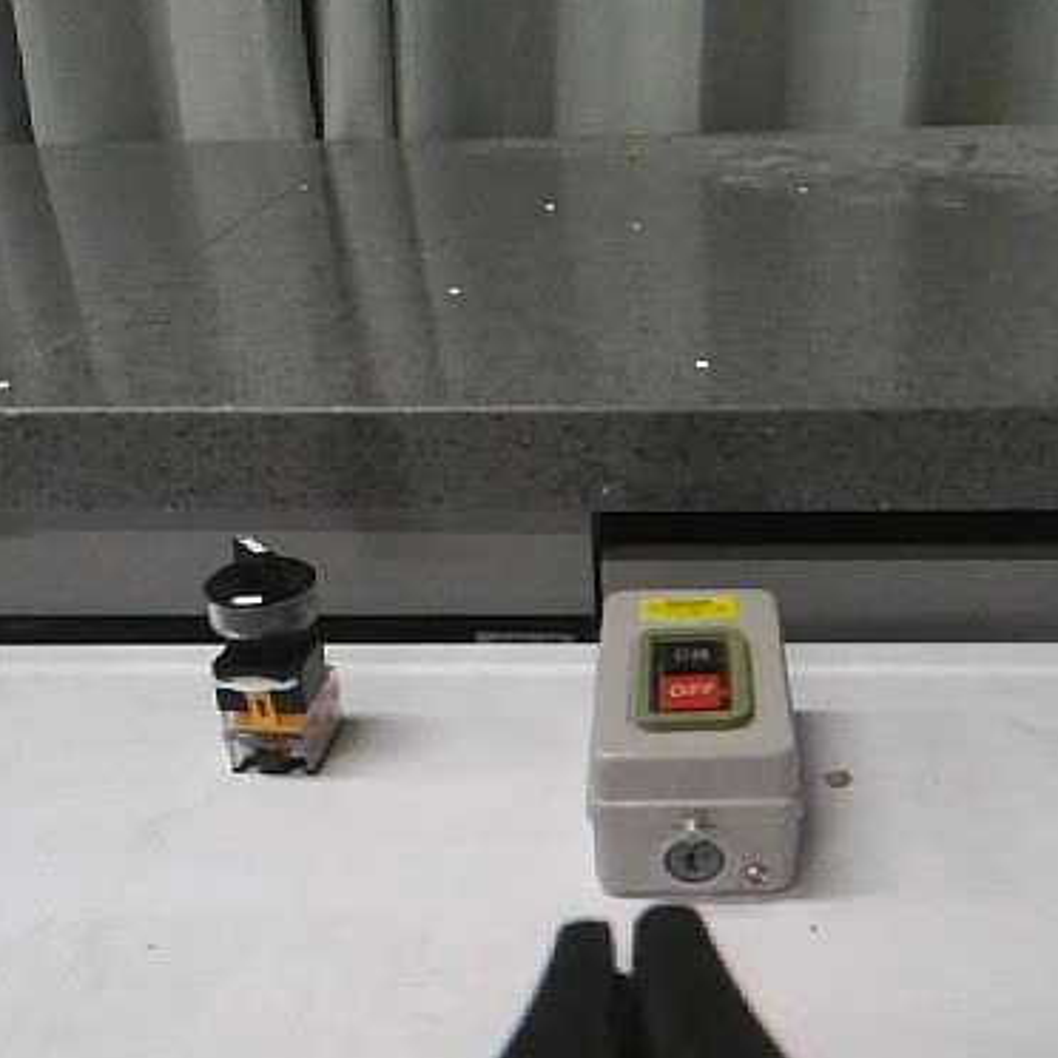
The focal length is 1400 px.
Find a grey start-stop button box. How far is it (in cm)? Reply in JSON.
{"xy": [692, 749], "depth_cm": 37.5}
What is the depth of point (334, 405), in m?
0.493
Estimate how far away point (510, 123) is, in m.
1.073
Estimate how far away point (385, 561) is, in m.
0.529
